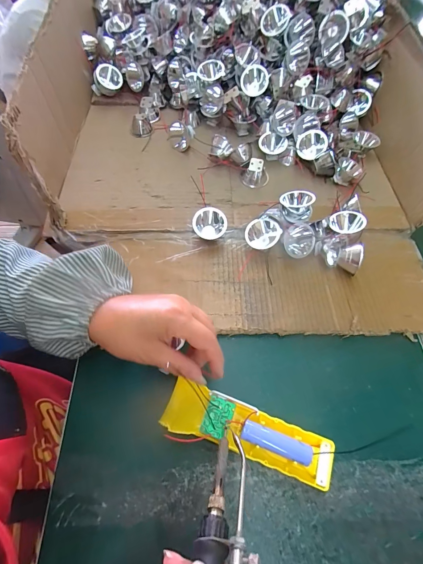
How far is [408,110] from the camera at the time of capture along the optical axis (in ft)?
1.503

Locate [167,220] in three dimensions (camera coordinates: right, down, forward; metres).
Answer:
(-0.062, -0.084, 0.411)

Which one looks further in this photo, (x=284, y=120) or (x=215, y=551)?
(x=284, y=120)

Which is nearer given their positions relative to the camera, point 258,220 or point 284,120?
point 258,220

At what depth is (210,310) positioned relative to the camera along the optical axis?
0.348m

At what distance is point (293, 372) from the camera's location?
0.325 meters

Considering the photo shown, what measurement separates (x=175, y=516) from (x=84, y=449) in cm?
10.5

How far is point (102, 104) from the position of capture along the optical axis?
545 mm

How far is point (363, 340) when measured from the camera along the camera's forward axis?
34.1 cm

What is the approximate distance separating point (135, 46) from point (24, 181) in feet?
0.966

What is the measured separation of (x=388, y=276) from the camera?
1.249 ft

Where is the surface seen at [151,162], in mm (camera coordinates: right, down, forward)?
(-97, -191, 475)

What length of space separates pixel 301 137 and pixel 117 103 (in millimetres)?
343

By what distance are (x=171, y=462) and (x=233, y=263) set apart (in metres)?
0.235

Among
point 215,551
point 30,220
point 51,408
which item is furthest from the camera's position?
point 30,220

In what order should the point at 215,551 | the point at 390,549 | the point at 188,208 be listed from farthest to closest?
the point at 188,208 > the point at 390,549 > the point at 215,551

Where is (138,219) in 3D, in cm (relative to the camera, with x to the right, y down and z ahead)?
(-10.2, -8.6, 40.9)

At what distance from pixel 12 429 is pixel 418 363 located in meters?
0.401

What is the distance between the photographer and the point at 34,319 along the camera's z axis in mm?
257

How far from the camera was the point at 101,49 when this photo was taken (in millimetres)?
517

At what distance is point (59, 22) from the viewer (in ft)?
1.427

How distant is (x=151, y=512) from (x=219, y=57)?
631 mm

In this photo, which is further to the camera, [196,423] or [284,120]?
[284,120]
